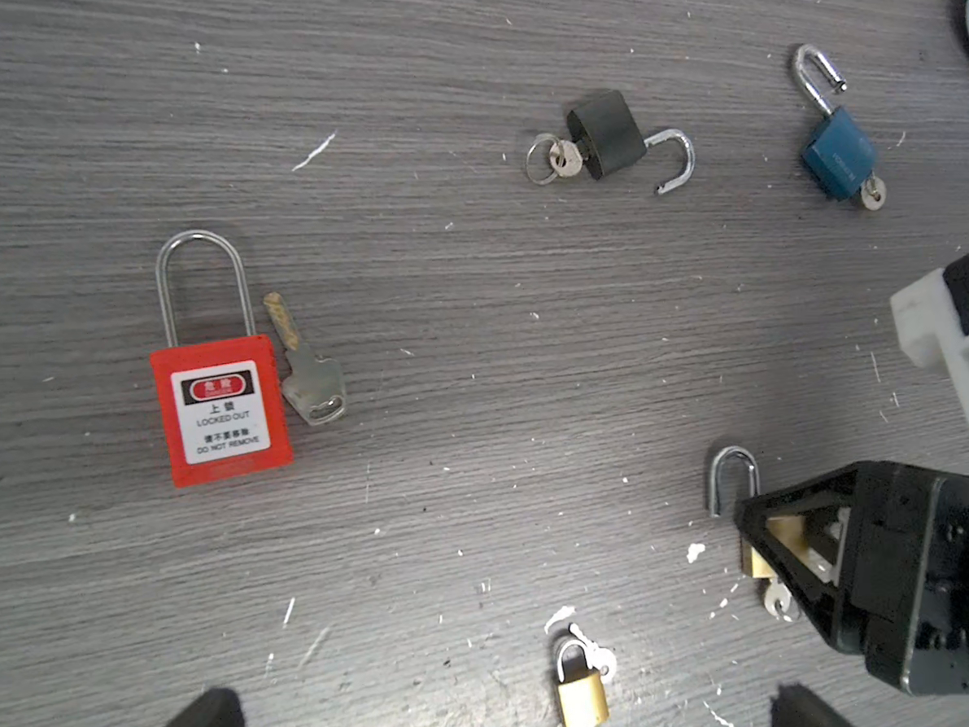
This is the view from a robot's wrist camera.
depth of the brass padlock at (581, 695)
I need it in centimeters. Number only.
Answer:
23.4
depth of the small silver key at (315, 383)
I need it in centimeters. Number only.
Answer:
21.9
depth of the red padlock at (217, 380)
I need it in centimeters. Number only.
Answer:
19.3
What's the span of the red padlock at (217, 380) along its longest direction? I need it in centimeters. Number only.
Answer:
9.4
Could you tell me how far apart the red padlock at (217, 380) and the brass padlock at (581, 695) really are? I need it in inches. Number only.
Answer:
7.4
